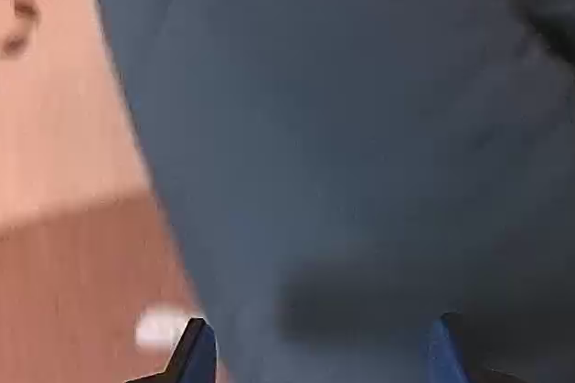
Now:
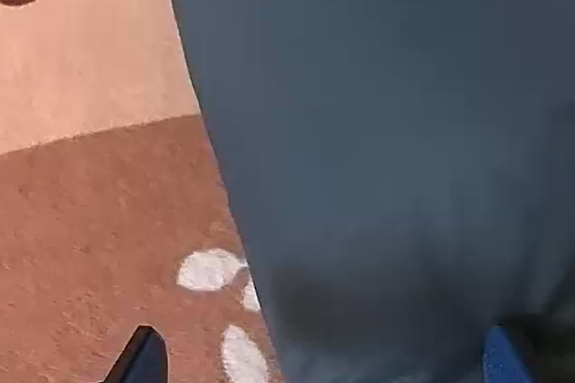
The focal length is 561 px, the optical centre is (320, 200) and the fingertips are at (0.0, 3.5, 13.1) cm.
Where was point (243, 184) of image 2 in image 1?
[198, 240]
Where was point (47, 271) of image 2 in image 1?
[22, 334]
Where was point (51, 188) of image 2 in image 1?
[21, 261]
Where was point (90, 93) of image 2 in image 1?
[50, 172]
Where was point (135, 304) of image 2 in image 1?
[101, 363]
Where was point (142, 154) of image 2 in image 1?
[98, 228]
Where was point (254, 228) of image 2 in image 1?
[206, 280]
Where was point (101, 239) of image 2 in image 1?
[68, 306]
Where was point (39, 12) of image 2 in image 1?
[0, 93]
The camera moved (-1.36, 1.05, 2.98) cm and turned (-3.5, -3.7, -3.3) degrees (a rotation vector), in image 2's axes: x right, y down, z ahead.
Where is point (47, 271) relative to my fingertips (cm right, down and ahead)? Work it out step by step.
Same point in image 1: (22, 334)
Lens distortion: too large to triangulate
Depth ≈ 19.1 cm
Right of the camera ≈ -10.3 cm
Down from the camera ≈ 2.7 cm
From the fingertips = (right, down, depth) − fingertips = (-10.3, 2.7, 19.1) − (0.0, 3.5, 13.1) = (-10.3, -0.8, 6.0) cm
If I closed now, would that point be between the fingertips? no
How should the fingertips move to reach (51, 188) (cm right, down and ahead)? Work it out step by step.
Same point in image 1: (21, 261)
Lens distortion: too large to triangulate
Depth ≈ 20.5 cm
Right of the camera ≈ -10.7 cm
Down from the camera ≈ -0.4 cm
From the fingertips = (right, down, depth) − fingertips = (-10.7, -0.4, 20.5) − (0.0, 3.5, 13.1) = (-10.7, -3.9, 7.4) cm
If I closed now, would that point be between the fingertips? no
